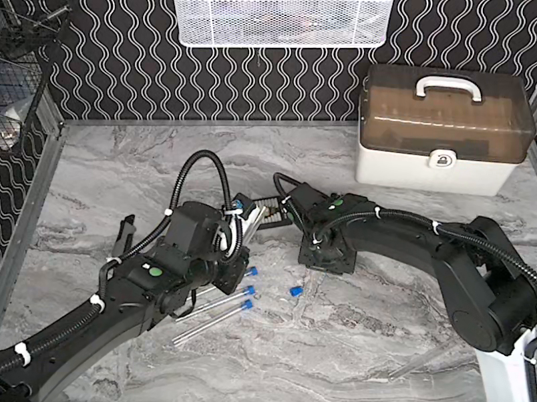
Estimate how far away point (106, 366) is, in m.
0.867
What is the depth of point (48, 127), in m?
1.251
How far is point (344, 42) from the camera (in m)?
0.932
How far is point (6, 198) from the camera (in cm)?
106.8
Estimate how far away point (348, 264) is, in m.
0.888
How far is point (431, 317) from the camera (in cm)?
92.5
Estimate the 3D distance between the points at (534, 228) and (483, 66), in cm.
38.4
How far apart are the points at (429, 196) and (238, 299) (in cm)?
48.3
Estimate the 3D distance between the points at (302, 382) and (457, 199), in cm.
52.5
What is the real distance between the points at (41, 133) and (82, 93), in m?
0.150
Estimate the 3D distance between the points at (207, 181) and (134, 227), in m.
0.194
